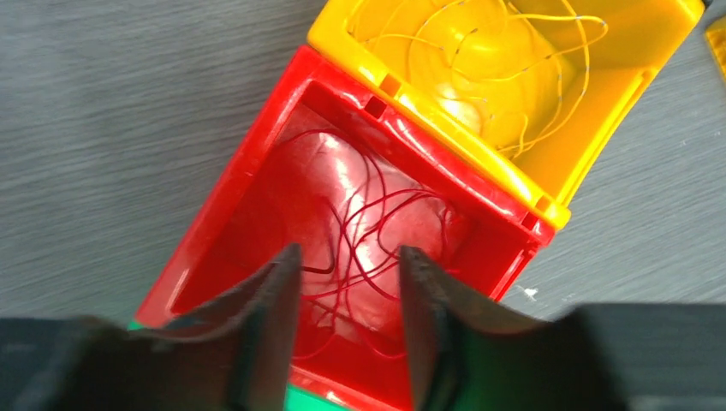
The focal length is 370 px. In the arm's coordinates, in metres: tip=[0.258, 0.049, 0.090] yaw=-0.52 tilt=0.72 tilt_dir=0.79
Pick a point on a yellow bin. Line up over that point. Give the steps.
Yellow bin: pixel (520, 76)
Spot straight below the gripper: (329, 214)
Offset right in the picture ≈ 0.125 m
Offset up in the picture ≈ 0.084 m
Picture right, in the arm's axes = (cos(yaw), sin(yaw)) = (cos(-0.52), sin(-0.52)) = (0.868, -0.497)
Picture up, in the arm's axes = (-sin(yaw), cos(yaw)) = (0.497, 0.868)
Move = offset right × picture right + offset up × picture up = 0.125 × (0.868, -0.497) + 0.084 × (0.497, 0.868) = (0.150, 0.011) m
New position = tip + move = (0.258, 0.049) + (0.150, 0.011) = (0.408, 0.060) m
Length of the move = √(0.150² + 0.011²) = 0.150 m
Lined up already (within 0.02 m)? 0.150 ≥ 0.02, so no
